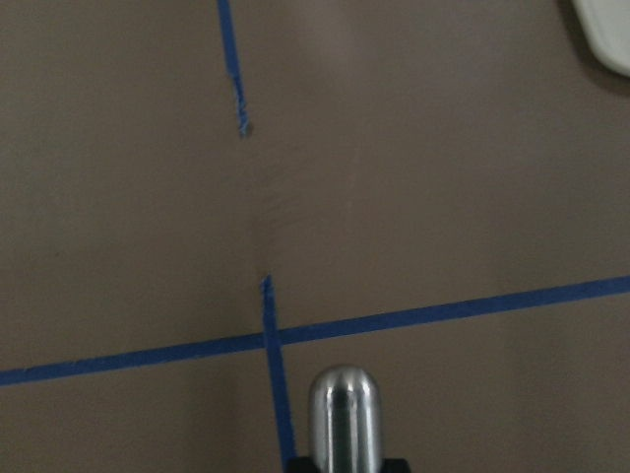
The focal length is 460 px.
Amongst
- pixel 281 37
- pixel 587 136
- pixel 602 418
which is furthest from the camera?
pixel 281 37

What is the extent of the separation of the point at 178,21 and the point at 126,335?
245 millimetres

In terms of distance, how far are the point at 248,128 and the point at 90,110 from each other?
12.6 cm

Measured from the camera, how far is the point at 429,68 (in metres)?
0.329

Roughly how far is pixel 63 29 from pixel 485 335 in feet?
1.305

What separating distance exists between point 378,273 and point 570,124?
0.165m

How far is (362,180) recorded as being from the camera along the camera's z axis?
1.022ft

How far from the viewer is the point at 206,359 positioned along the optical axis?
0.956 ft

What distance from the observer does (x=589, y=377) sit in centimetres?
26.6

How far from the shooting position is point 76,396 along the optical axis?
0.965 feet

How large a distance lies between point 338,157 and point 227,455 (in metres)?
0.204

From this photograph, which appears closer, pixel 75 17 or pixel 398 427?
pixel 398 427

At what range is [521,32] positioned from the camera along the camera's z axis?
330 mm

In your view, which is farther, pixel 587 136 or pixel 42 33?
pixel 42 33

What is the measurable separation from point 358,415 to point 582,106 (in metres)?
0.275

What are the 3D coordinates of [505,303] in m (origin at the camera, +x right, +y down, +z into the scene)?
(0.117, 0.039, 0.282)

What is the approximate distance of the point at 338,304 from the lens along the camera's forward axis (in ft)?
0.957

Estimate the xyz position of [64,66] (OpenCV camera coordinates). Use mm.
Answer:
(-200, -137, 363)

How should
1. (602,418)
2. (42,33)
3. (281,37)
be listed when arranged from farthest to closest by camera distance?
(42,33)
(281,37)
(602,418)

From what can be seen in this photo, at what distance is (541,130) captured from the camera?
309 millimetres

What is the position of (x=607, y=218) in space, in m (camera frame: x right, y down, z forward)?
(0.185, -0.013, 0.289)

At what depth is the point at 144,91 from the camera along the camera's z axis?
349mm
